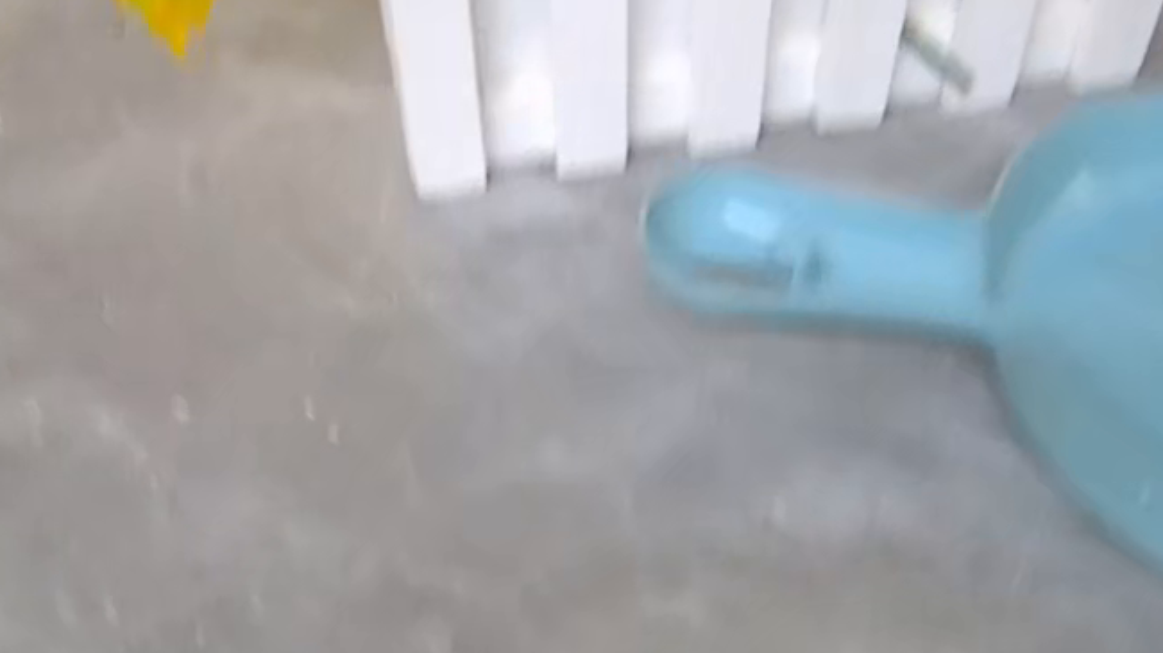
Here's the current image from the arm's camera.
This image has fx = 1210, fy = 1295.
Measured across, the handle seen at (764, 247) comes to 1.1 inches.
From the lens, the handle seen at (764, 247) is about 10.0 inches away.
